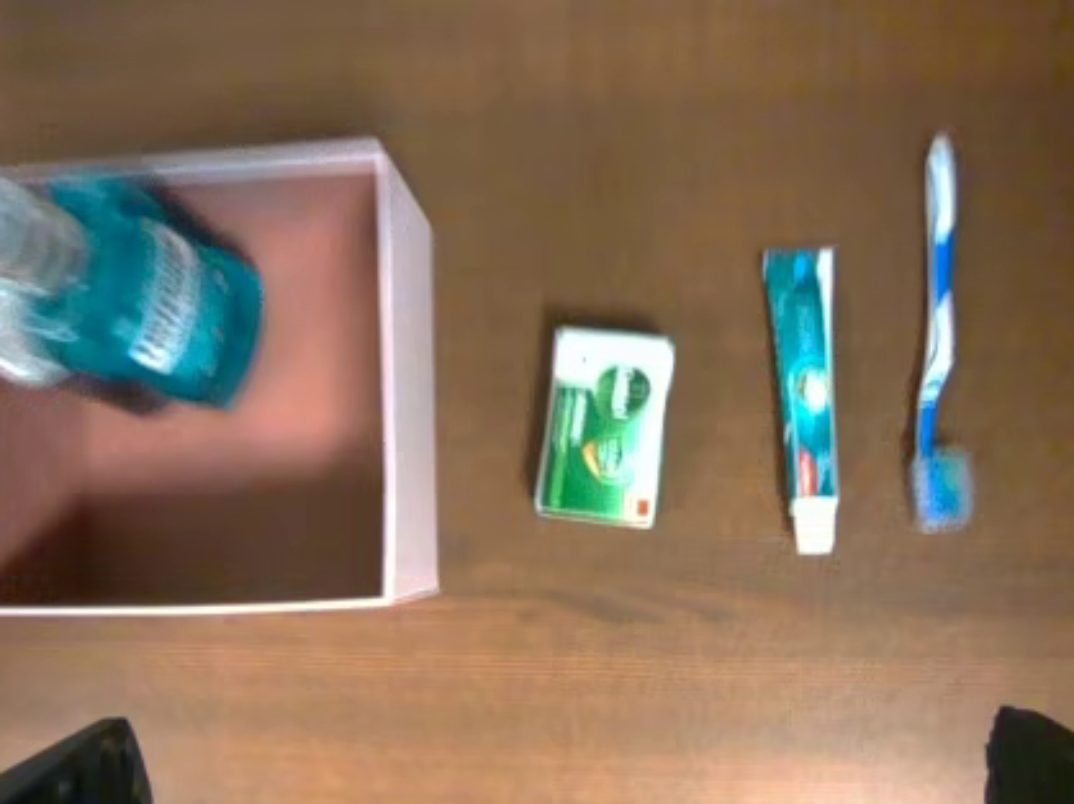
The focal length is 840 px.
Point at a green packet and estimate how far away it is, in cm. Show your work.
Pixel: (612, 363)
Edge pixels: (593, 519), (617, 331)
Span in pixels = √((617 - 593)² + (519 - 331)²) = 190 px
True span ≈ 9.0 cm
Distance from the camera = focal length · true span / span in pixels = 840 · 9.0 / 190 = 39.8 cm
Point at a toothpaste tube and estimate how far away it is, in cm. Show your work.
Pixel: (795, 268)
Edge pixels: (797, 249), (807, 552)
Span in pixels = √((807 - 797)² + (552 - 249)²) = 303 px
True span ≈ 14.9 cm
Distance from the camera = focal length · true span / span in pixels = 840 · 14.9 / 303 = 41.3 cm
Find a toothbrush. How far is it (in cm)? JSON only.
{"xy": [944, 486], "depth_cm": 39.0}
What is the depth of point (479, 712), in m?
0.415
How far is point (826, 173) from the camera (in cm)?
42.2
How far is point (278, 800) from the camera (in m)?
0.420
